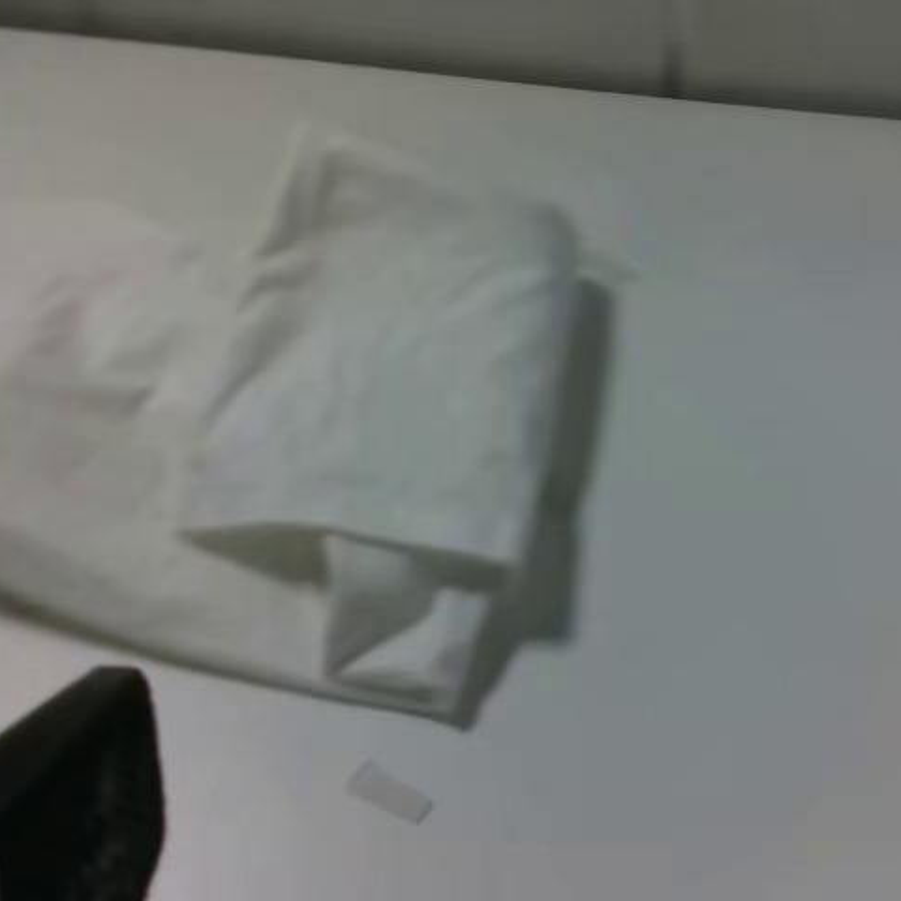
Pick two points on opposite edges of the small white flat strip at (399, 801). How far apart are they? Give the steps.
True size ≈ 2.8 cm
Endpoints: (355, 772), (425, 818)
Size in the image = √((425 − 355)² + (818 − 772)²) = 84 px
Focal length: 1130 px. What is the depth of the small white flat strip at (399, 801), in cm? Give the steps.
Distance from the camera = focal length × true size / size in the image = 1130 × 2.8 / 84 = 37.7 cm
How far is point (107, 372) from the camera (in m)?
0.47
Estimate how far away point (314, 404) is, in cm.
45.7
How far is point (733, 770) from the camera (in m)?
0.35
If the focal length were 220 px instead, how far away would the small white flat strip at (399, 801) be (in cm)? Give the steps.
Distance from the camera = focal length × true size / size in the image = 220 × 2.8 / 84 = 7.3 cm
